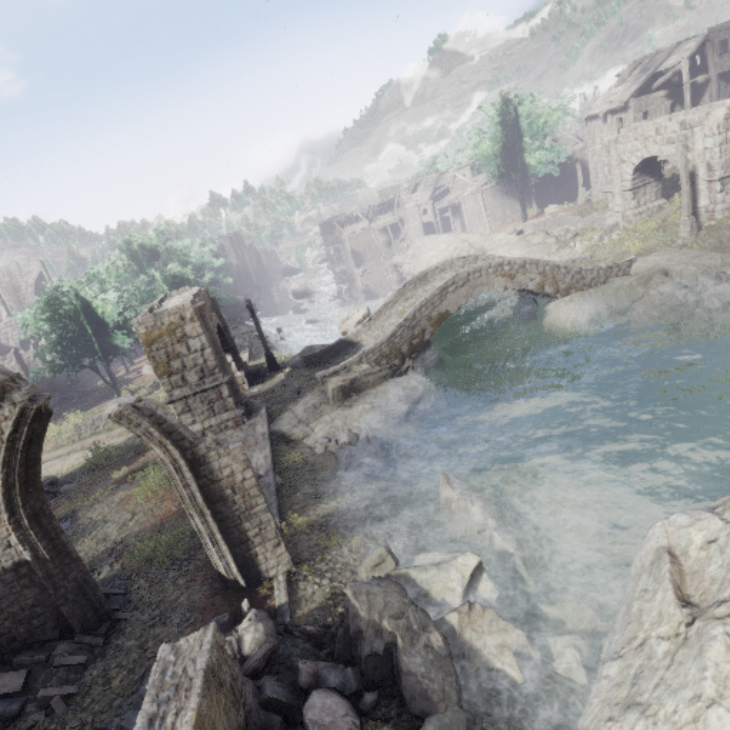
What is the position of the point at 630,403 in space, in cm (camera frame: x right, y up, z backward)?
(1010, -144, -1813)

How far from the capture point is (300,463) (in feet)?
57.2

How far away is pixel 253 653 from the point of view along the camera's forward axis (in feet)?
28.7

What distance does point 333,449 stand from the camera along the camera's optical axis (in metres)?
18.3

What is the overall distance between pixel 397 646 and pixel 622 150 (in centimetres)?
3360

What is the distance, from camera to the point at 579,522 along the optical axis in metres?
13.1

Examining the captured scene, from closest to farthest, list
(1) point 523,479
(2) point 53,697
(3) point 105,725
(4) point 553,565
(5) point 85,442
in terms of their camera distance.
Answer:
1. (3) point 105,725
2. (2) point 53,697
3. (4) point 553,565
4. (1) point 523,479
5. (5) point 85,442

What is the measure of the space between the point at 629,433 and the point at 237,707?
1484cm

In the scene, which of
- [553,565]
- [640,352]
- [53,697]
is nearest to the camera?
[53,697]

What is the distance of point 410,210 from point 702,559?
66.5m

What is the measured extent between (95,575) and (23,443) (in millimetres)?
5861

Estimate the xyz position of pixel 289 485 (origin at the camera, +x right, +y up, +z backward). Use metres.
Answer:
(-2.66, -4.14, -15.91)

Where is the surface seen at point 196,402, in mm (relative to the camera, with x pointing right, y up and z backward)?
(-7605, -1652, -20218)

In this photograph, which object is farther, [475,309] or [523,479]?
[475,309]

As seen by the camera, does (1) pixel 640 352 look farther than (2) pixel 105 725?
Yes

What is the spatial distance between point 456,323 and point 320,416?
50.9 ft

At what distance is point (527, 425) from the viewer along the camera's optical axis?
18814 millimetres

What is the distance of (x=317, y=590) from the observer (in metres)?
11.2

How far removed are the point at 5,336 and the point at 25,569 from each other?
4480cm

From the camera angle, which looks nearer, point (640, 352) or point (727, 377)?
point (727, 377)

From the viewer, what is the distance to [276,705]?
26.2 feet

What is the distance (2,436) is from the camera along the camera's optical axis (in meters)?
8.76

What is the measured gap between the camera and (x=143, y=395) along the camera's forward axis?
3070 centimetres
